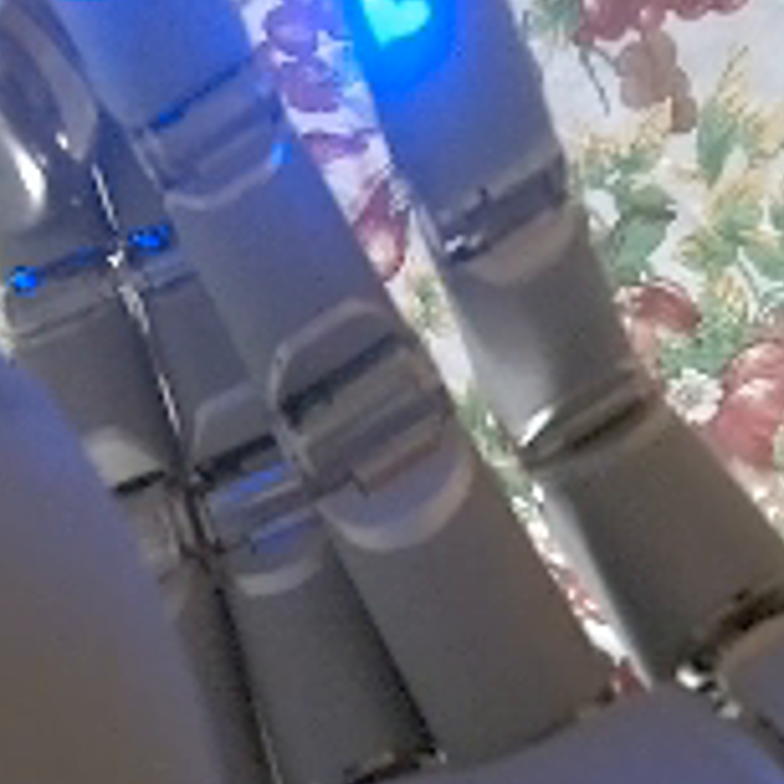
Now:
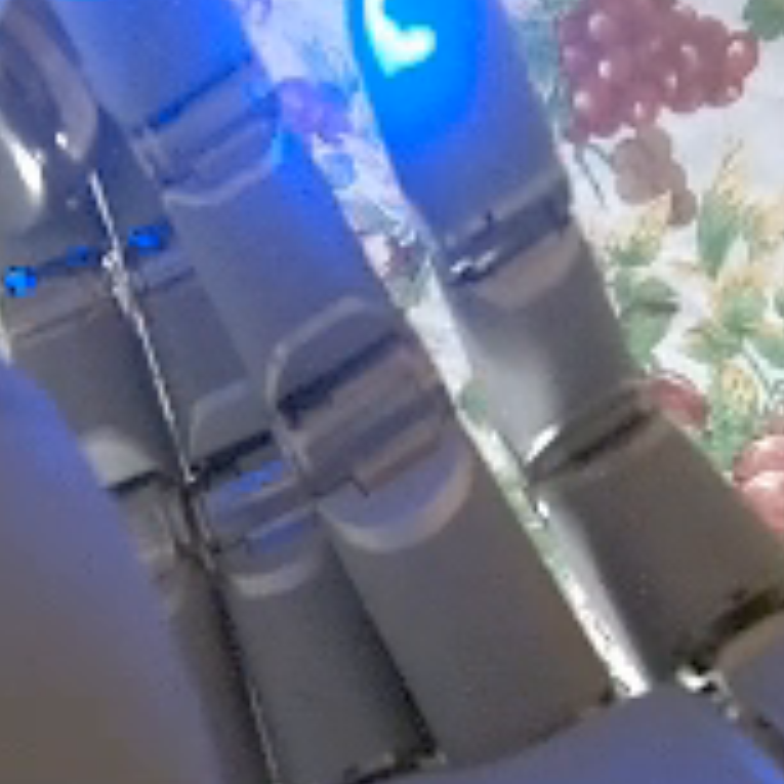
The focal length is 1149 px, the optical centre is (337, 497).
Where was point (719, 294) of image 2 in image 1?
[716, 203]
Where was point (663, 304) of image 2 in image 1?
[660, 212]
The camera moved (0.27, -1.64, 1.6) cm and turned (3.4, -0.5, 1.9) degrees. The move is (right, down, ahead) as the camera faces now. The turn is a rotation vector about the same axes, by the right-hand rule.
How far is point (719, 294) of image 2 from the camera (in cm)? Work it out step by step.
Match in image 1: (716, 203)
Lens distortion: small, but non-square pixels can throw off triangulation
Depth by eye ~ 57.2 cm
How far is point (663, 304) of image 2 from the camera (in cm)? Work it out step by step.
Match in image 1: (660, 212)
Lens distortion: small, but non-square pixels can throw off triangulation
Depth by eye ~ 58.7 cm
